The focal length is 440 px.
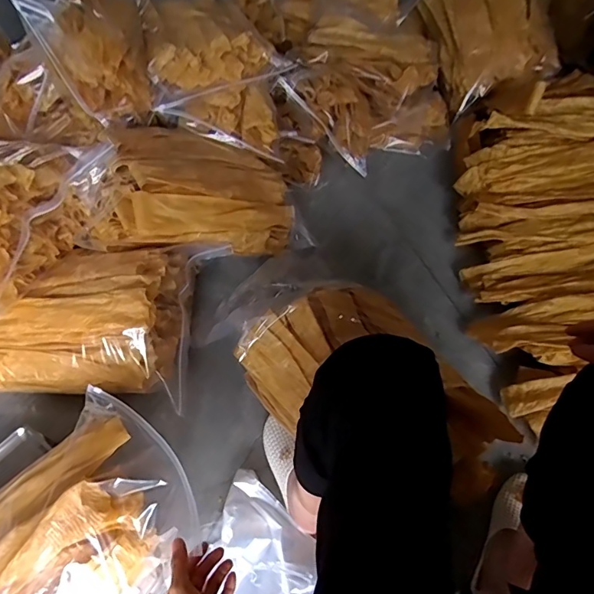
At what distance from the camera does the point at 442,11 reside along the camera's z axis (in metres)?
1.335

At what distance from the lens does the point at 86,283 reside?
0.751m

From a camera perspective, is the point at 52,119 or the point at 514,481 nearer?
the point at 514,481

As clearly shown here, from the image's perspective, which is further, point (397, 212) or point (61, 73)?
point (397, 212)

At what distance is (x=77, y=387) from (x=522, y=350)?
82.3 cm

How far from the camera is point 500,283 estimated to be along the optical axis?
970 mm

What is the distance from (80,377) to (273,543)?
433 millimetres

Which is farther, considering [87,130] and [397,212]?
[397,212]

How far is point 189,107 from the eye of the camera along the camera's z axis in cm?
99.8

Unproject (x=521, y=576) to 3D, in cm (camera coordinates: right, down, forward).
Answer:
(31.3, 39.2, 59.4)

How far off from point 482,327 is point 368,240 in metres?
0.330

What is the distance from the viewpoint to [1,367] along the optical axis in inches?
28.98

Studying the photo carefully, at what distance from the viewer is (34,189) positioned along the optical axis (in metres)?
0.782

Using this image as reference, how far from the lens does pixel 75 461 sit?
55.9cm

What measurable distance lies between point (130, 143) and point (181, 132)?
0.119 meters

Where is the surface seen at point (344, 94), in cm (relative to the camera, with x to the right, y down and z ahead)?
(11.9, -52.1, 119.8)

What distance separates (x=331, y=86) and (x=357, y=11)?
0.299 meters

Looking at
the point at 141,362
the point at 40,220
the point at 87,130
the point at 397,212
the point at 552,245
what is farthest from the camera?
the point at 397,212

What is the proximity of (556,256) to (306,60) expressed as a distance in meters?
0.788

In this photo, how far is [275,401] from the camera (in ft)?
2.404

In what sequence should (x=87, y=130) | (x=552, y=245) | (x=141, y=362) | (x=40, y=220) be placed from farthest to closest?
(x=552, y=245)
(x=87, y=130)
(x=40, y=220)
(x=141, y=362)

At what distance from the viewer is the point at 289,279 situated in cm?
90.7

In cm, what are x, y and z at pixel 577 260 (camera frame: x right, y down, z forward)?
(59.5, -7.2, 97.2)
